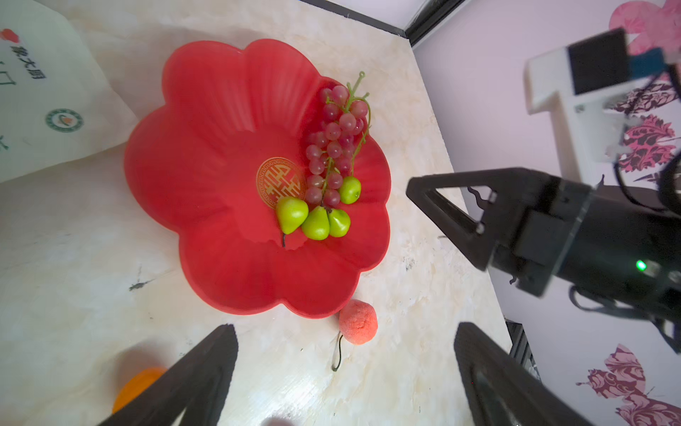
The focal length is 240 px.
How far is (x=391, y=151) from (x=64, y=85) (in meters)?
0.371

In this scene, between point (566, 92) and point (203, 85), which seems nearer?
point (566, 92)

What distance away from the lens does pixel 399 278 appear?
355 millimetres

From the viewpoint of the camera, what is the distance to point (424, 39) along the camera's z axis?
1.970 feet

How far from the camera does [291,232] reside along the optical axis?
0.248 meters

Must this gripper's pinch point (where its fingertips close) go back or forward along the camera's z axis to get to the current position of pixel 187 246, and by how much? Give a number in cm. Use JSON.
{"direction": "forward", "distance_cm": 6.5}

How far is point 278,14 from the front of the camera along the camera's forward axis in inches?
12.62

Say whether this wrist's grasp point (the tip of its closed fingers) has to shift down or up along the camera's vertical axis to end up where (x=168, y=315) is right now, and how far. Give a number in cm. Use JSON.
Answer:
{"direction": "down", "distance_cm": 3.0}

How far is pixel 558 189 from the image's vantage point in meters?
0.129

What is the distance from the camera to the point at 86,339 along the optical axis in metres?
0.155

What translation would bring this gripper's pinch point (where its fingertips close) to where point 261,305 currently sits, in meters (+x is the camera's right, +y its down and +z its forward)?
(-0.061, 0.022, 0.084)

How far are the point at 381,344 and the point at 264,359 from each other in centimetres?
15.5

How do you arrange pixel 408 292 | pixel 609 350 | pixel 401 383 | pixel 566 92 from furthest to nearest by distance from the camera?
pixel 609 350, pixel 408 292, pixel 401 383, pixel 566 92

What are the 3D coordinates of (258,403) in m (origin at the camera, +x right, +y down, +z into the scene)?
(-0.075, 0.163, 0.207)

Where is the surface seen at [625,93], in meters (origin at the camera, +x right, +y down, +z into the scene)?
(0.161, -0.058, 0.135)

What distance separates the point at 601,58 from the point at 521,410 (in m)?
0.181

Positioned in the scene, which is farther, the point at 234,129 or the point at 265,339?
the point at 234,129

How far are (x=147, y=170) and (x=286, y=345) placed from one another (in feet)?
0.605

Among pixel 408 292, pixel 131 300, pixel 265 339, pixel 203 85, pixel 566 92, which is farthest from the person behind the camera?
pixel 408 292

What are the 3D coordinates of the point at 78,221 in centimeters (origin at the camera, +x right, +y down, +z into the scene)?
(-18.4, 1.3, 16.4)

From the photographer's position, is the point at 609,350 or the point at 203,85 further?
the point at 609,350

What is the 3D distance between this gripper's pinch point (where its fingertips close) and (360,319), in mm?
169

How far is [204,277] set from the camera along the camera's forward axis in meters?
0.164

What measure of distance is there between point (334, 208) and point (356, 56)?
10.86 inches

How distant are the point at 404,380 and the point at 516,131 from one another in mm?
502

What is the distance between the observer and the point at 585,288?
15.2cm

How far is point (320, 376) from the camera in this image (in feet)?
0.811
